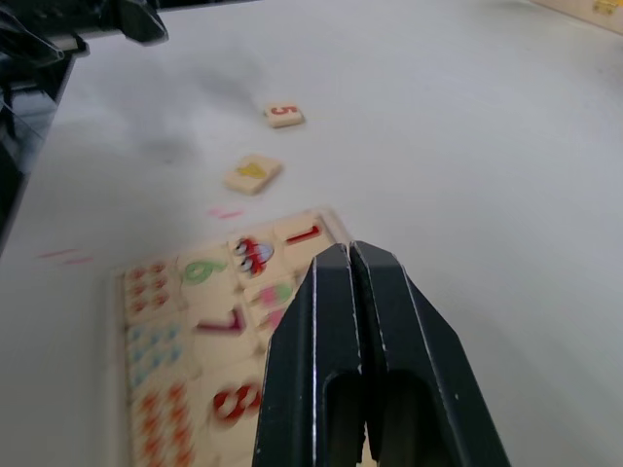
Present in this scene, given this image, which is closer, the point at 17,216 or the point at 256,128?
the point at 17,216

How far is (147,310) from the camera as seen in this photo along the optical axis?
0.186 m

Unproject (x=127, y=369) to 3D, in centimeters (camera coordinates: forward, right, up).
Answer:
(16.5, -8.0, -6.0)

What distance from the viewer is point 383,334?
63mm

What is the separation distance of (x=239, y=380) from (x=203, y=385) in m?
0.015

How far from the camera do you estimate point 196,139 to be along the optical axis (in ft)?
1.013

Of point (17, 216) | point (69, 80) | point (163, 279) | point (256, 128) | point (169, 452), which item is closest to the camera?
point (169, 452)

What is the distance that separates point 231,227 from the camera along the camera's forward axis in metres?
0.228

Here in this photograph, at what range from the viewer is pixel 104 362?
0.555ft

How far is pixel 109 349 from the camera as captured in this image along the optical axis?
173mm

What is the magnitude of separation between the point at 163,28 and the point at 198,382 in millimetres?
264

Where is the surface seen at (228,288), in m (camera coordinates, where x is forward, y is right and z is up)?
(0.190, -0.041, -0.028)

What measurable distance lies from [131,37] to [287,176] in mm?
172

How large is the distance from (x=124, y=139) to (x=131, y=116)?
0.144 ft

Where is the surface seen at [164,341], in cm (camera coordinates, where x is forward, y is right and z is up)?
(17.1, -6.6, -5.0)

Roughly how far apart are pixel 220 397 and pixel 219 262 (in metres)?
0.074

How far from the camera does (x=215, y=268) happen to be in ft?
0.658

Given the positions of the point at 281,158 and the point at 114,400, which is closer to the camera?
the point at 114,400

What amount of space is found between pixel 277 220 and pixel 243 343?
82 mm

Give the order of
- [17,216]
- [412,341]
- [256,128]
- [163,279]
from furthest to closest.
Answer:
[256,128]
[17,216]
[163,279]
[412,341]

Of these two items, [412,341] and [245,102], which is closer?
[412,341]

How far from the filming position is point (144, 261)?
0.211 m

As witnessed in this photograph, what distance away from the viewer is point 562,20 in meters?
0.450
